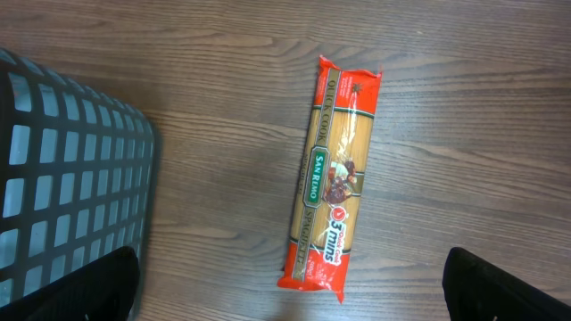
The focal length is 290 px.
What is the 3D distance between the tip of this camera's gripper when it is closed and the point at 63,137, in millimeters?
230

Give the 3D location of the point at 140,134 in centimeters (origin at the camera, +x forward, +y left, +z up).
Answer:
(35.5, 18.0, 3.4)

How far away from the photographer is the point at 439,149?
0.39m

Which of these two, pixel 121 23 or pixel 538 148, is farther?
pixel 121 23

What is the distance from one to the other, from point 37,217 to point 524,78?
549 millimetres

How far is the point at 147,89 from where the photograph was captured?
437mm

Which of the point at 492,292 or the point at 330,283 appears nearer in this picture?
the point at 492,292

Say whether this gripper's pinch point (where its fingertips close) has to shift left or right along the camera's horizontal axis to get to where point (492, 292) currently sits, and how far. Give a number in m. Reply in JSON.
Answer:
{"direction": "right", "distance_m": 0.052}

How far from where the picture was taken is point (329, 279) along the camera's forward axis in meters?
0.37

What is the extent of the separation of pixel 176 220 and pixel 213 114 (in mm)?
169

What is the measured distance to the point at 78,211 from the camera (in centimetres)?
25.9

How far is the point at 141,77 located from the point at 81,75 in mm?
101

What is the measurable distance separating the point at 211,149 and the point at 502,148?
40.1cm

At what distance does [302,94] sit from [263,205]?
169mm

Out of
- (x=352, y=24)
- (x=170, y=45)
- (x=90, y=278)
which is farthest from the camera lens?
(x=170, y=45)

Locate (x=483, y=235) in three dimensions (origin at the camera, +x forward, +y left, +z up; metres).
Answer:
(0.387, -0.264, -0.100)

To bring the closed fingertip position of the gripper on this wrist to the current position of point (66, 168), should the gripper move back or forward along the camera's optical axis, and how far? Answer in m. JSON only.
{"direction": "forward", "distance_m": 0.143}

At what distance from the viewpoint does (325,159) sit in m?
0.37

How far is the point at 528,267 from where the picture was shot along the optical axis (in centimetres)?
38.2

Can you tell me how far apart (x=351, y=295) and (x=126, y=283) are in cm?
38.6

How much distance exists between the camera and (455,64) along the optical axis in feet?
1.27

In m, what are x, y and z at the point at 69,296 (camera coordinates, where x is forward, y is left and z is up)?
(0.063, 0.048, -0.030)

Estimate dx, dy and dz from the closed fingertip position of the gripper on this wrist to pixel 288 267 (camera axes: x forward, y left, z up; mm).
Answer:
(296, -3, -110)

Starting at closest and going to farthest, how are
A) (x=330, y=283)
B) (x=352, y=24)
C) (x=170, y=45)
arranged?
(x=330, y=283) → (x=352, y=24) → (x=170, y=45)

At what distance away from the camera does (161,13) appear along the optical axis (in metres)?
0.43

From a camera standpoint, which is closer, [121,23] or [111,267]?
[111,267]

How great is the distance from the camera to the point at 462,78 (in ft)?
1.27
